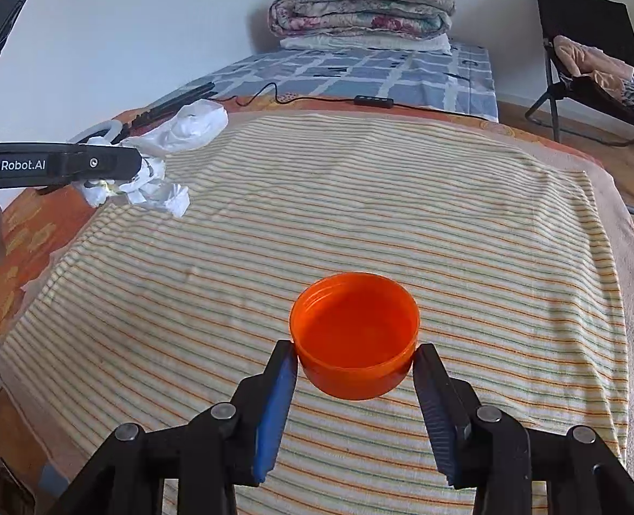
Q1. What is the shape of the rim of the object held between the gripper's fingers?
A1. The rim is round.

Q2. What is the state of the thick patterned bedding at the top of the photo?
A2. Folded up

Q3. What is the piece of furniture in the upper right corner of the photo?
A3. It is a chair with a dark seat and back.

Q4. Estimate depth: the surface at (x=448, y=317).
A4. The depth is 21.4 centimeters.

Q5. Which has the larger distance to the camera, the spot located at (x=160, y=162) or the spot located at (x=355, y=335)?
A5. It's the spot located at (x=160, y=162).

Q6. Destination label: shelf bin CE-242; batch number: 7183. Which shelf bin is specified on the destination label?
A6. Bin CE-242

